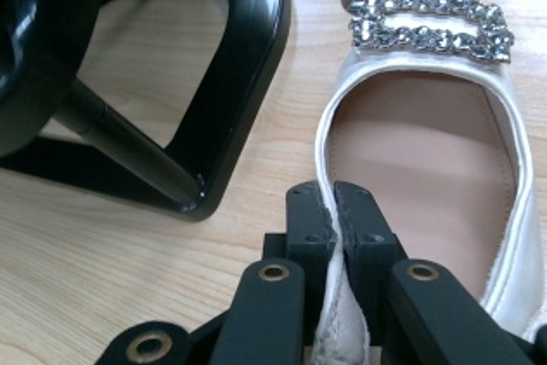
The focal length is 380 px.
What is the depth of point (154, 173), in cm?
16.4
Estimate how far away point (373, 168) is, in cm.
16.7
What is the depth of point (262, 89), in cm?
21.5
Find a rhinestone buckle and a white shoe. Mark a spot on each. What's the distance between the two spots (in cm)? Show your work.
Rhinestone buckle: at (483, 47), depth ≈ 12.0 cm
White shoe: at (421, 139), depth ≈ 16.2 cm
Difference in the image plane ≈ 2.4 cm
Depth difference = 16.2 - 12.0 = 4.2 cm
Straight-line distance = sqrt(difference in the image plane^2 + depth difference^2) = sqrt(2.4^2 + 4.2^2) = 4.8 cm
